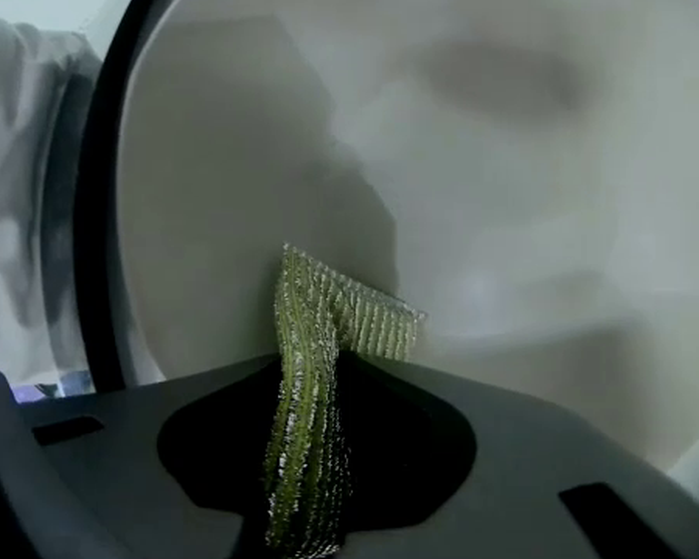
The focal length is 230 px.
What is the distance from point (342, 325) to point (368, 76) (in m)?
0.15

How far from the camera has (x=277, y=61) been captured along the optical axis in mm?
92

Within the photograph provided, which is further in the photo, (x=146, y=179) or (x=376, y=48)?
(x=376, y=48)

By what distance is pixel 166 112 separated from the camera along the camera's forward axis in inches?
2.67

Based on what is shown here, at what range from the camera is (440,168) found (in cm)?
12.3

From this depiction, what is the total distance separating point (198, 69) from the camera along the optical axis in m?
0.07

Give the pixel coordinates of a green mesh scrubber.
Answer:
(330, 319)

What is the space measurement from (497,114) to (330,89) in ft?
0.35

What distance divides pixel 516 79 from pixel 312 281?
17.7 centimetres

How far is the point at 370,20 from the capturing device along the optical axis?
3.53 inches

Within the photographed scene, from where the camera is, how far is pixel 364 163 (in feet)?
0.44

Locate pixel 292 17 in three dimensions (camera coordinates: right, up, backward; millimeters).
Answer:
(-29, 141, -77)

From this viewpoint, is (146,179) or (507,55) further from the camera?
(507,55)

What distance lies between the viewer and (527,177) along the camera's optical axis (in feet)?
0.37

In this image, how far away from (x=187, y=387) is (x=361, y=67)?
0.601 feet

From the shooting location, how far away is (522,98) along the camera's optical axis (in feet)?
0.33

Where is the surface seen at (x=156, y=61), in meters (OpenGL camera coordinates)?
(-0.084, 0.091, -0.054)
